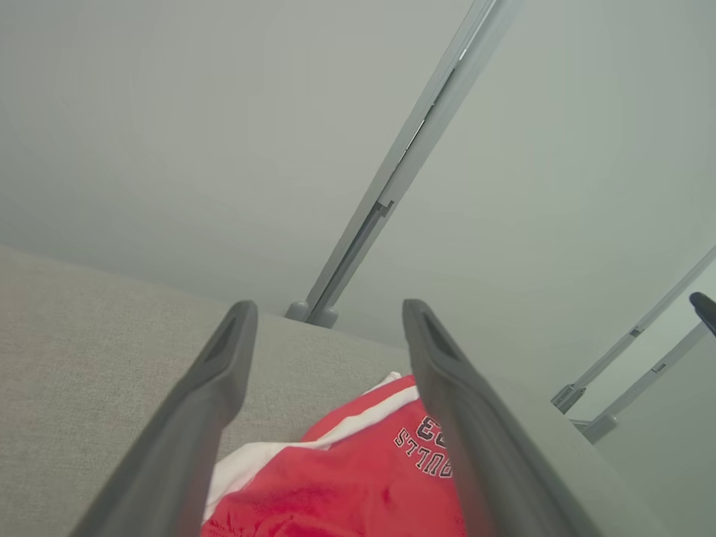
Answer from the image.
Work out how far point <80, 427> is from the camera's viewpoint. Give it in cm. Answer: 19.7 centimeters
Give me the depth of point <635, 107>. Give it in cm. Answer: 72.6 centimeters
Next: point <209, 296> or point <342, 418>, which is closer to the camera? Answer: point <342, 418>
Depth of point <334, 120> from the viewer? Give it in cm. Answer: 56.0 centimeters
So how far away from us is point <553, 322> in this picture? Give it in cm. Answer: 98.6 centimeters
What is the depth value of point <121, 66>? Give it in cm. Answer: 43.0 centimeters
What's the length of the vector from point <342, 418> to point <209, 296>? Give it in cm. Answer: 44.8 centimeters
Estimate the distance that separates point <334, 120> and point <553, 322>. Give it in cm. Answer: 78.1 centimeters
